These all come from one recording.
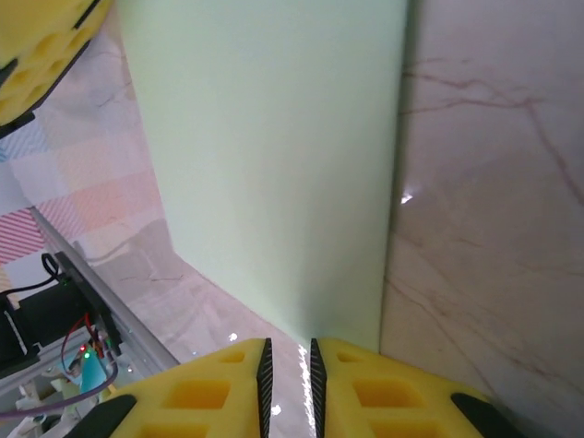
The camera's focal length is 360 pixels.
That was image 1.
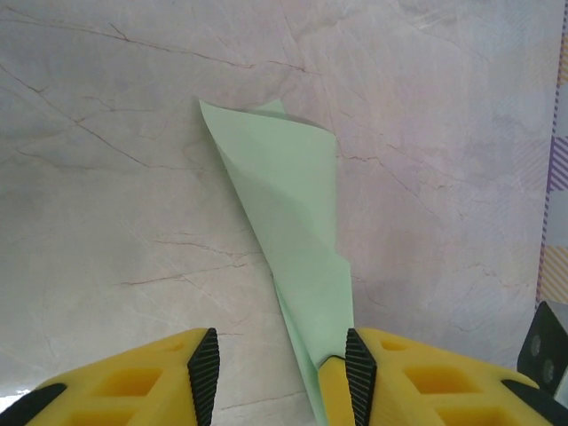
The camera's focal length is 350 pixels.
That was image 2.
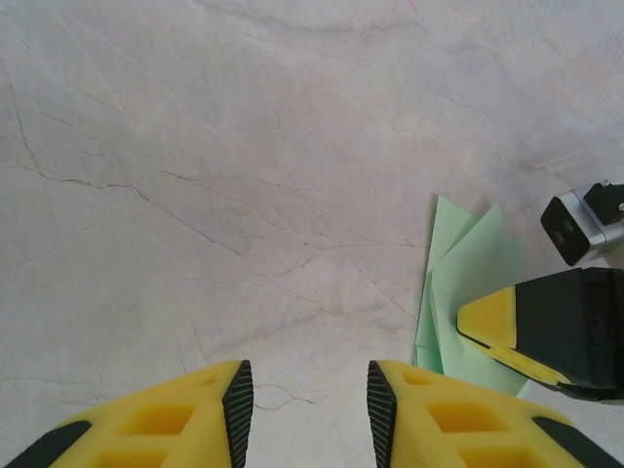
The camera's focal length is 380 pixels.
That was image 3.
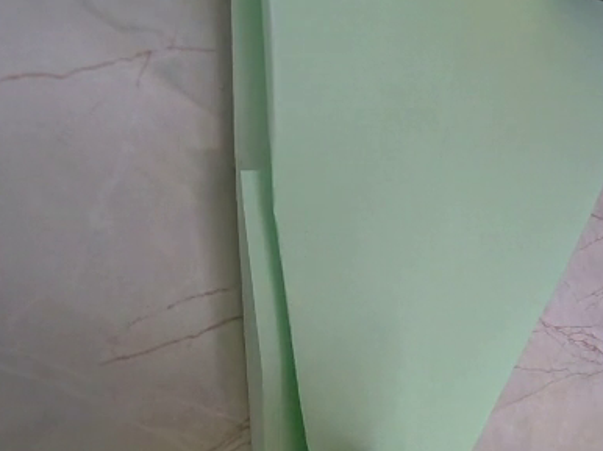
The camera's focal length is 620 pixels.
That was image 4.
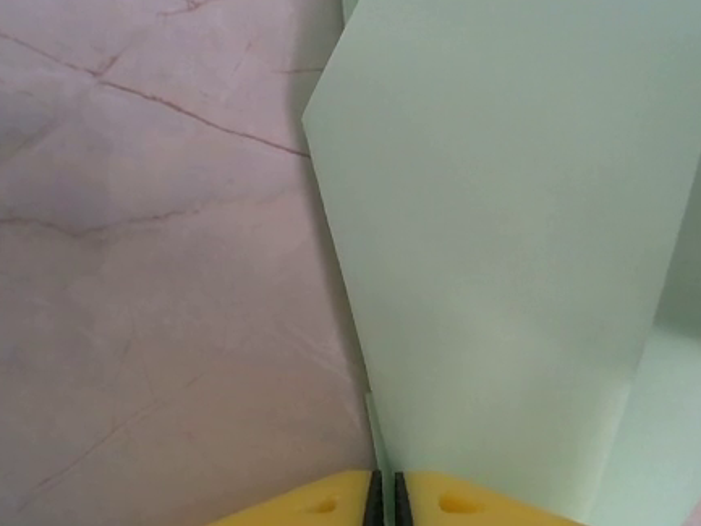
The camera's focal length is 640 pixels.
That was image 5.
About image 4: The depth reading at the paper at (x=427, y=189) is 10.2 cm.
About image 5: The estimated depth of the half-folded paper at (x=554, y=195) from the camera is 9.9 cm.
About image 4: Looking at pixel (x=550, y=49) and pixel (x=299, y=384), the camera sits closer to pixel (x=299, y=384).
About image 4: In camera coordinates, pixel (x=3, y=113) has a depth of 6.9 cm.
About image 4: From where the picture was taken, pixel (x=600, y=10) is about 13.7 cm away.
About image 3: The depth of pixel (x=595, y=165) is 37.8 cm.
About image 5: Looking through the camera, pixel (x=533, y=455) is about 10.4 cm away.
